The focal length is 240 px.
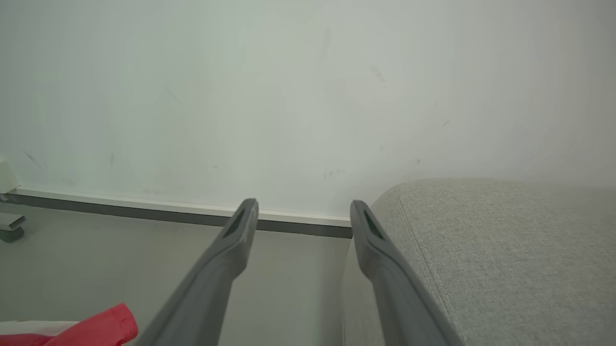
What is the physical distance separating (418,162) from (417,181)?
25.0 cm

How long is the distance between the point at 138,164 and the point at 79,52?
26.3cm

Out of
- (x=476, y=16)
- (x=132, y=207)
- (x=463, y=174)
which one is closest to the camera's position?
(x=476, y=16)

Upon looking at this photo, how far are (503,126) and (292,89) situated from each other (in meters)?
0.45

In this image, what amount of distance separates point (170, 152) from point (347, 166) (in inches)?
17.14

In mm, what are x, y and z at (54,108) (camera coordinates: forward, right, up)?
(531, -612, 199)

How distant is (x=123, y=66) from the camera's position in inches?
18.58

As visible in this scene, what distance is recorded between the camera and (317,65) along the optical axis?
0.45 m

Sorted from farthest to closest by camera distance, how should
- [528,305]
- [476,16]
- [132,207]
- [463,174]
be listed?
[132,207] → [463,174] → [476,16] → [528,305]

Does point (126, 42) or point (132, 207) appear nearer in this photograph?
point (126, 42)

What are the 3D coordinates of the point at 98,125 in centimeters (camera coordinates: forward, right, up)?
(54.6, -50.3, 15.9)

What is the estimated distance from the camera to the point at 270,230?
0.68 metres

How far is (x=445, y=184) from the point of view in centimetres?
28.8

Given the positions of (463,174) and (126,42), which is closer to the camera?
(126,42)

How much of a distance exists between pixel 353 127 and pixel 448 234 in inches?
13.46

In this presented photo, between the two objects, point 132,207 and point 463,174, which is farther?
point 132,207

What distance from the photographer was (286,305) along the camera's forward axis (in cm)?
50.3

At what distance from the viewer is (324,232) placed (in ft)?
2.19

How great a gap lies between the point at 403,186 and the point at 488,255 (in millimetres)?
140

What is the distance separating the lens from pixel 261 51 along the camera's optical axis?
442mm

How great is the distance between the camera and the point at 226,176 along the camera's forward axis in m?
0.60

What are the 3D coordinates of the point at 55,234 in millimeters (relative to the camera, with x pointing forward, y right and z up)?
(618, -705, -122)

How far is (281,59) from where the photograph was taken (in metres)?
0.45
